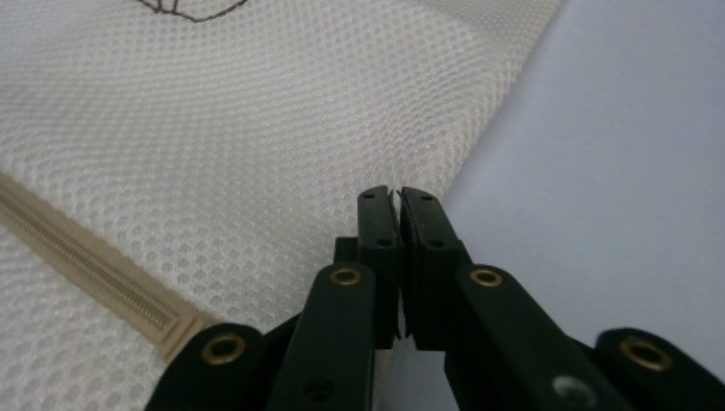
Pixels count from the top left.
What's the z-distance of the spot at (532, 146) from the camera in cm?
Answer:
around 13.9 cm
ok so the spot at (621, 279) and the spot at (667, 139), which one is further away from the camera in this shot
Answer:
the spot at (667, 139)
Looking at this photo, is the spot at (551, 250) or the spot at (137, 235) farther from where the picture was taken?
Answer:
the spot at (551, 250)
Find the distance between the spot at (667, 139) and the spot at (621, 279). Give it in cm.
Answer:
around 7.0 cm
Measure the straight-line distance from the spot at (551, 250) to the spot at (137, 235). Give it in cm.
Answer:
around 12.2 cm
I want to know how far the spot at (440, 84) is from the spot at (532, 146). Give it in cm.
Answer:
around 4.2 cm
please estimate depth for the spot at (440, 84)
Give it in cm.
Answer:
around 14.1 cm
